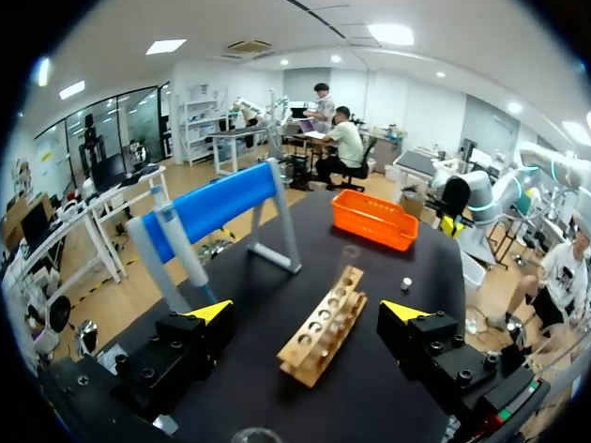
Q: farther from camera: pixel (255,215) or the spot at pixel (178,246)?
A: pixel (255,215)
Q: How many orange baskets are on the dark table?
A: There is one orange basket on the table.
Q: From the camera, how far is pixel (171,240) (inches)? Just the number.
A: 8.3
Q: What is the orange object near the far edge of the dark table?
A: It is a plastic basket.
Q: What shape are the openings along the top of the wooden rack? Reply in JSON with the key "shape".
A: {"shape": "round"}
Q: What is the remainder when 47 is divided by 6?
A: The remainder is 5.
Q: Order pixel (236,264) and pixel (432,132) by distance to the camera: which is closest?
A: pixel (236,264)
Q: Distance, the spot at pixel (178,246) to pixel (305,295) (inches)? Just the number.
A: 12.2
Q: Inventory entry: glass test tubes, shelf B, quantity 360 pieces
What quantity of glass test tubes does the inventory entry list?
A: 360 pieces
